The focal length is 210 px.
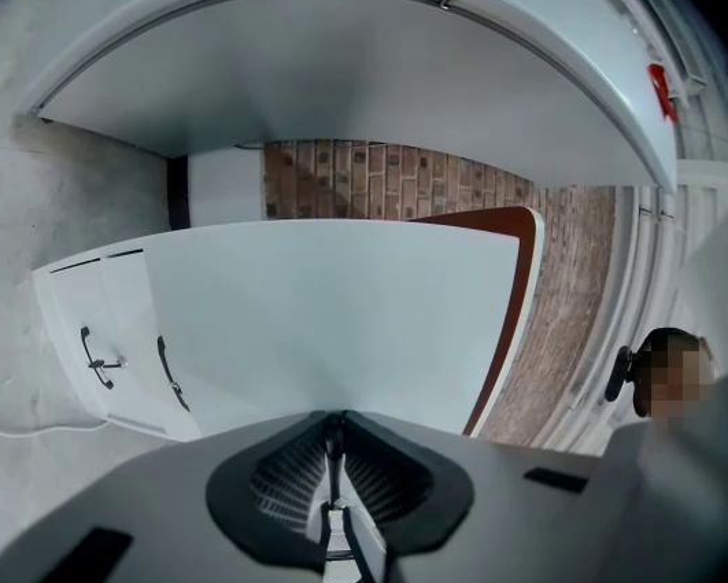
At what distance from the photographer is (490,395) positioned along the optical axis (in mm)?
192

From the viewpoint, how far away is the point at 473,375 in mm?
115

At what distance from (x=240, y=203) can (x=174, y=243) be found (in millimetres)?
699

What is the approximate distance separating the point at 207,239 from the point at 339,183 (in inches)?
27.90

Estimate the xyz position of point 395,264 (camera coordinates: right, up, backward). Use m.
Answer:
(0.013, 0.012, -0.088)

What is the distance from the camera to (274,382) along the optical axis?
8.5cm

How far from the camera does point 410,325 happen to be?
0.097 meters

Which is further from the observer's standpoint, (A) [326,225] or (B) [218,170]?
(B) [218,170]

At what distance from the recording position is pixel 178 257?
6.6cm

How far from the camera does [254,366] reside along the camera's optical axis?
82 millimetres

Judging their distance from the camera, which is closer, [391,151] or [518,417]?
[391,151]

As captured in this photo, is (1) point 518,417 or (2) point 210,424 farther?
(1) point 518,417

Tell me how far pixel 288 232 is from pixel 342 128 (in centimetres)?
63.4

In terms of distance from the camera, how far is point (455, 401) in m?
0.114

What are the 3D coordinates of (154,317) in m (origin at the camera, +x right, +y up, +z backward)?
(-0.225, -0.024, -0.157)

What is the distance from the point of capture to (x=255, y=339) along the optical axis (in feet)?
0.259

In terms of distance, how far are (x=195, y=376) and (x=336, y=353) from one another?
0.074 metres
